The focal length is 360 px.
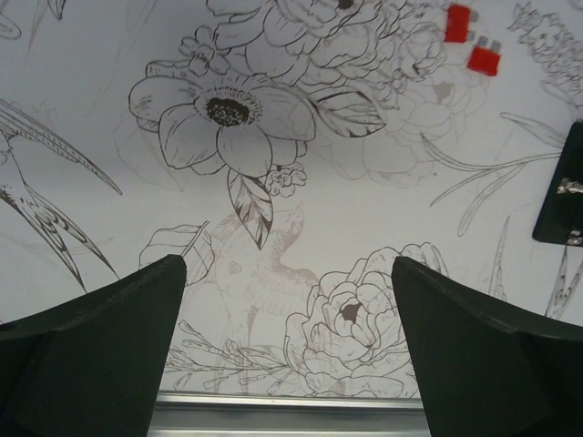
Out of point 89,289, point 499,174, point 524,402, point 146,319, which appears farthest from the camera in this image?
point 499,174

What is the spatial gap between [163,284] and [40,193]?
0.12 metres

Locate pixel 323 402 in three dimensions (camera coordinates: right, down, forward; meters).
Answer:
(0.024, 0.138, 0.268)

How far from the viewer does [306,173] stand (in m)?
0.21

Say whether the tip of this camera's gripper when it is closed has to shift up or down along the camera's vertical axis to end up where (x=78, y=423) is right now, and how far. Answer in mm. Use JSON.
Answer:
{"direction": "down", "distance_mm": 28}

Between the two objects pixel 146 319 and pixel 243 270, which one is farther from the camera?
pixel 243 270

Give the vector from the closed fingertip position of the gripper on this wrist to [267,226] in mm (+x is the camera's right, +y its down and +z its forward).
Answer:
(-9, -14, 69)

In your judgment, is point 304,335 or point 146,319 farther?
point 304,335

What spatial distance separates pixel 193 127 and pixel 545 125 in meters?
0.23

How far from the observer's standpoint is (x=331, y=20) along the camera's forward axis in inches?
7.57

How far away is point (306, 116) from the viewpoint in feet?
0.67

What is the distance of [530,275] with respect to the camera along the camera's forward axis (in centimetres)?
27.0

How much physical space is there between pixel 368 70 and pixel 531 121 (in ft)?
0.39

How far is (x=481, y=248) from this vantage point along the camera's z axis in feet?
0.83

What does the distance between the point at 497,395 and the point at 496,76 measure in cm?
20.7

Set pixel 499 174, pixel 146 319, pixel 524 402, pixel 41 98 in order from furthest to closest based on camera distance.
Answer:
pixel 499 174 → pixel 41 98 → pixel 146 319 → pixel 524 402

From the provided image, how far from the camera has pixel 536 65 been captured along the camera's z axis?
22.2 centimetres

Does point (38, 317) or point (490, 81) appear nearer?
point (38, 317)

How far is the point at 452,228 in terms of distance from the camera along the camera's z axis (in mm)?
244

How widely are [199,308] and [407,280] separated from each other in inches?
5.60

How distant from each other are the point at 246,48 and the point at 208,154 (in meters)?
0.06

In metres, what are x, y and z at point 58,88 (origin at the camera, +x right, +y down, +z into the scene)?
(-0.117, -0.066, 0.177)

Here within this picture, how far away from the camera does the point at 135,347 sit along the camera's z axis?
0.10 m

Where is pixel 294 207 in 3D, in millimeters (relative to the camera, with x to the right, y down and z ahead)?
(2, -8, 218)

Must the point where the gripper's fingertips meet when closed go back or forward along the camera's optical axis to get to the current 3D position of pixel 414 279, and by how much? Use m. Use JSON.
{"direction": "back", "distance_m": 0.026}

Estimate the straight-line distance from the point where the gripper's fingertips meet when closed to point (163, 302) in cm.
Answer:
4.7

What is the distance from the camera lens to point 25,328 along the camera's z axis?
0.07 m
